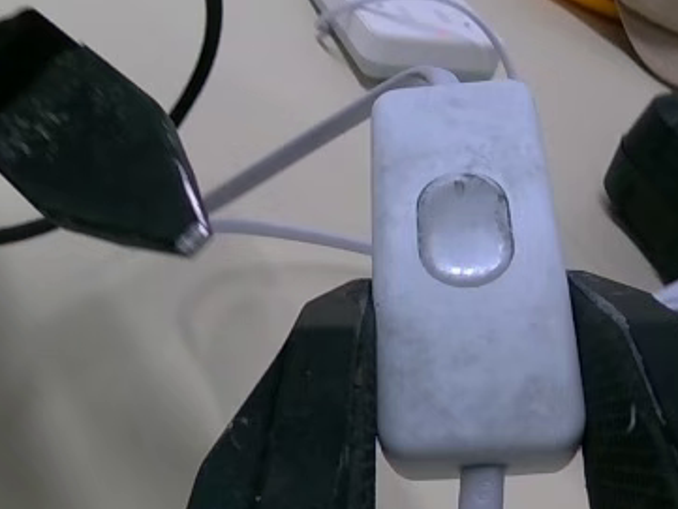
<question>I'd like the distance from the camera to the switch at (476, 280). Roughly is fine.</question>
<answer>0.09m</answer>
